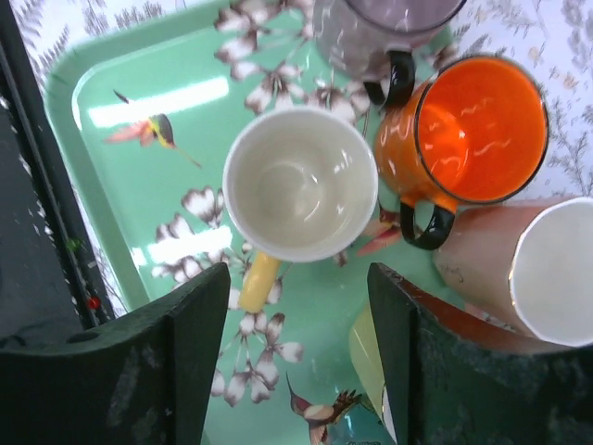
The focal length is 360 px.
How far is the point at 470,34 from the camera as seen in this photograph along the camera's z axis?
11.96 inches

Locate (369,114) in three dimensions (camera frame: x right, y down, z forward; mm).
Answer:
(56, -91, 293)

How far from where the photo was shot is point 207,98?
279 millimetres

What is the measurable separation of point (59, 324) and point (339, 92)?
0.935 ft

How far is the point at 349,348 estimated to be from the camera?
11.81 inches

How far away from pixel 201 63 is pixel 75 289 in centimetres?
20.2

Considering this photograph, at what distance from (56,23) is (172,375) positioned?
30.4 centimetres

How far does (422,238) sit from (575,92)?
22.5cm

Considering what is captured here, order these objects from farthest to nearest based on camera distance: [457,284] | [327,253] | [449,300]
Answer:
[449,300] → [457,284] → [327,253]

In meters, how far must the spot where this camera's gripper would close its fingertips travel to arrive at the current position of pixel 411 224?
0.145

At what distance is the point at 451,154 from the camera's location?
0.963 feet

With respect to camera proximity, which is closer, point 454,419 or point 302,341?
point 454,419

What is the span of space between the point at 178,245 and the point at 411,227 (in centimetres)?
17.7

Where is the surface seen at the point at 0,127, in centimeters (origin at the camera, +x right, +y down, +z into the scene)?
(-22.4, -7.4, 26.8)

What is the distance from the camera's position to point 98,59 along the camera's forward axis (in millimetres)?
266

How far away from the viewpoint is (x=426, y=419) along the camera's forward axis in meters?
0.081

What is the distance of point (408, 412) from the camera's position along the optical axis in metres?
0.094

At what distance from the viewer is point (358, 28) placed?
0.210m

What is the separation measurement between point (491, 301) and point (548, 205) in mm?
64

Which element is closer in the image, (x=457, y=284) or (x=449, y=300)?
(x=457, y=284)

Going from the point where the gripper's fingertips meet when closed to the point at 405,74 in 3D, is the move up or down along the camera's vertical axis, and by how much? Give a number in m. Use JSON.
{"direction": "up", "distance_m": 0.111}

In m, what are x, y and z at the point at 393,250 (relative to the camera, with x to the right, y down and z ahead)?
(0.077, 0.020, 0.300)

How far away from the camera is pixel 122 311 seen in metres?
0.283

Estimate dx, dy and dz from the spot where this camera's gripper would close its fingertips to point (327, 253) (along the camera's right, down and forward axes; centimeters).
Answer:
(1.6, -0.5, 3.9)

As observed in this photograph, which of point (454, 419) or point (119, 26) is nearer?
point (454, 419)

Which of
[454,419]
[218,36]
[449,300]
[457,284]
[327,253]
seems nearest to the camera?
[454,419]

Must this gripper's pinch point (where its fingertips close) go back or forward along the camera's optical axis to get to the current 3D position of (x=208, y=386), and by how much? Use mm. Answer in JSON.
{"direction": "back", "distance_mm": 31}
